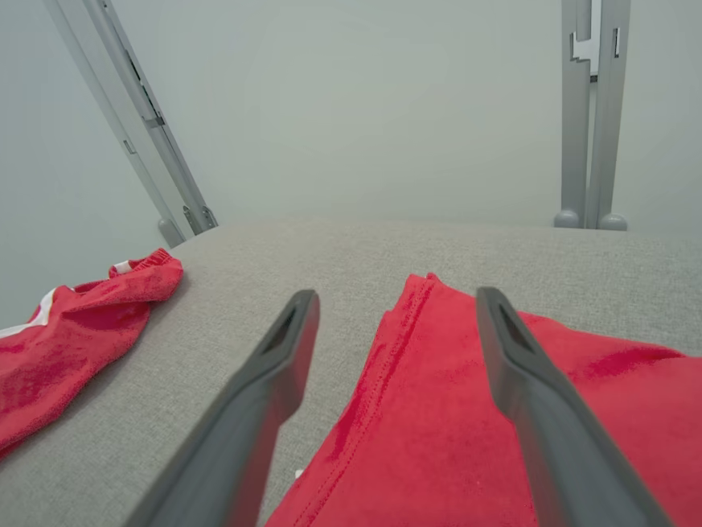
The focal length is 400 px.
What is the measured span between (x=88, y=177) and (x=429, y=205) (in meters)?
0.837

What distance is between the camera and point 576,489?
0.186 ft

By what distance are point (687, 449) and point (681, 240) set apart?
25.5 cm

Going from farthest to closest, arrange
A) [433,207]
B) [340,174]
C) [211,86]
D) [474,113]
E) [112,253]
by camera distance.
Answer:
[112,253]
[211,86]
[340,174]
[433,207]
[474,113]

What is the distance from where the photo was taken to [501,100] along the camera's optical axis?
0.607 metres

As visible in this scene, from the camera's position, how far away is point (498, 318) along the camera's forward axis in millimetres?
93

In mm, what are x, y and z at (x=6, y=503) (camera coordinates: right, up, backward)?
(-237, -165, -276)

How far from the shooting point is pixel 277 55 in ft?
2.617

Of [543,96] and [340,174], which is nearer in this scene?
[543,96]

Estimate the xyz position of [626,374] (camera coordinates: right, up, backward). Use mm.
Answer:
(122, -49, -164)

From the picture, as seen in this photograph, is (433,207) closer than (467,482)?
No

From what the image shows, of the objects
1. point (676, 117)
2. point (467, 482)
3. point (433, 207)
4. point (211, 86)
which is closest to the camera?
point (467, 482)

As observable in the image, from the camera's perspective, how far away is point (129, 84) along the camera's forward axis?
41.99 inches

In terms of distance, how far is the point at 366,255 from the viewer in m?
0.404

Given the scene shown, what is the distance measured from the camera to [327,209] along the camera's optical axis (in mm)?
958

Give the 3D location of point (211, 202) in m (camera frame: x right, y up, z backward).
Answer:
(-0.410, 0.182, -1.218)

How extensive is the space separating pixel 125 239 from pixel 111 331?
2.745ft

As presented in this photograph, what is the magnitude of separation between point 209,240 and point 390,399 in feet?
1.482

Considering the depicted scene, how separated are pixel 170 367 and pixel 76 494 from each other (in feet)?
0.336

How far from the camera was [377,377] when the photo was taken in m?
0.211

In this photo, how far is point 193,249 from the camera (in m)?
0.573

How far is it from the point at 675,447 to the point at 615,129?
0.541 meters
